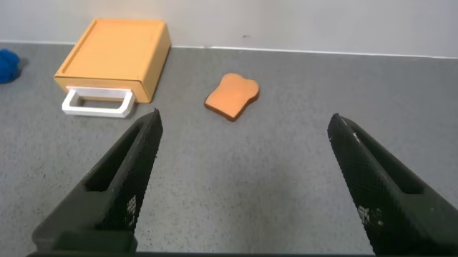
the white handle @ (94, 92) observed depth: 51.0 centimetres.
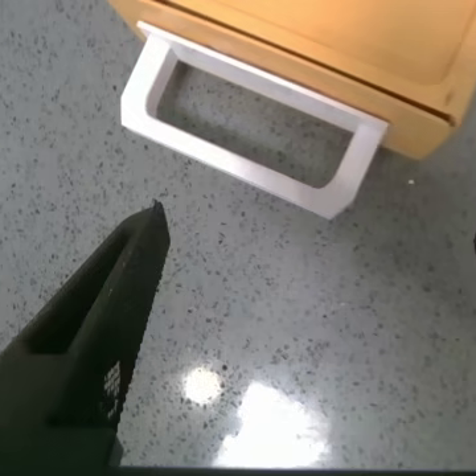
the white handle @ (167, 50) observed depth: 24.4 centimetres.
